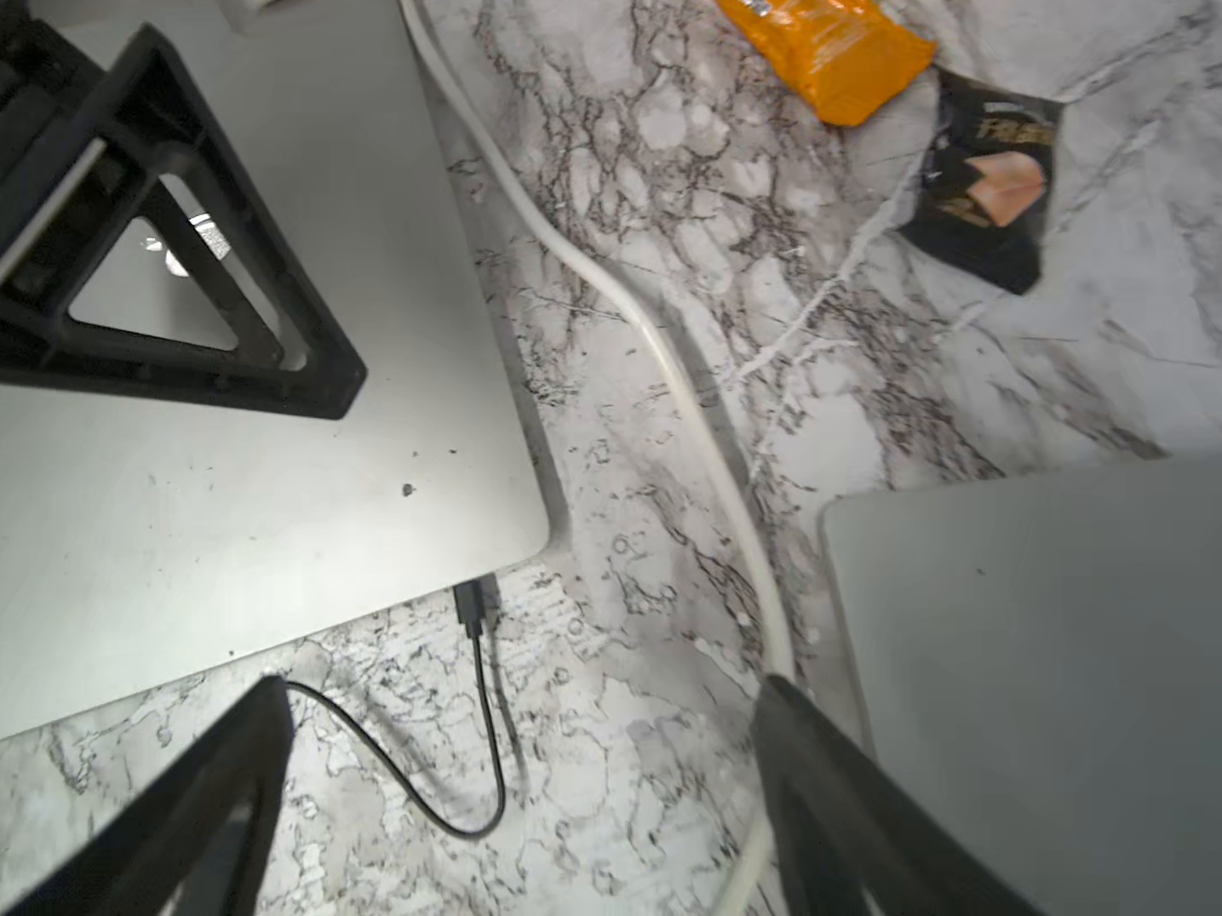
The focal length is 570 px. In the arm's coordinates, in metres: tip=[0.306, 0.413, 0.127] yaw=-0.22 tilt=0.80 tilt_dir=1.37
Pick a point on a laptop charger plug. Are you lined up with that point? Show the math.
Laptop charger plug: pixel (475, 601)
Spot straight below the gripper: (535, 656)
Offset right in the image ≈ -0.020 m
Offset up in the image ≈ 0.017 m
Image right, in the arm's axes = (cos(yaw), sin(yaw)) = (cos(-0.22), sin(-0.22)) = (0.976, -0.218)
Image up, in the arm's axes = (-sin(yaw), cos(yaw)) = (0.218, 0.976)
Move = offset right × image right + offset up × image up = -0.020 × (0.976, -0.218) + 0.017 × (0.218, 0.976) = (-0.016, 0.021) m
New position = tip + move = (0.306, 0.413) + (-0.016, 0.021) = (0.290, 0.434) m
Distance to move = √((-0.016)² + 0.021²) = 0.026 m
Lined up (within 0.02 m)? 0.026 ≥ 0.02, so no
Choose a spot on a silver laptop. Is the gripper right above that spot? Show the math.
Silver laptop: pixel (225, 532)
Spot straight below the gripper: (535, 656)
Offset right in the image ≈ -0.111 m
Offset up in the image ≈ 0.038 m
Image right, in the arm's axes = (cos(yaw), sin(yaw)) = (cos(-0.22), sin(-0.22)) = (0.976, -0.218)
Image up, in the arm's axes = (-sin(yaw), cos(yaw)) = (0.218, 0.976)
Move = offset right × image right + offset up × image up = -0.111 × (0.976, -0.218) + 0.038 × (0.218, 0.976) = (-0.100, 0.061) m
New position = tip + move = (0.306, 0.413) + (-0.100, 0.061) = (0.206, 0.474) m
Distance to move = √((-0.100)² + 0.061²) = 0.117 m
Lined up (within 0.02 m)? 0.117 ≥ 0.02, so no
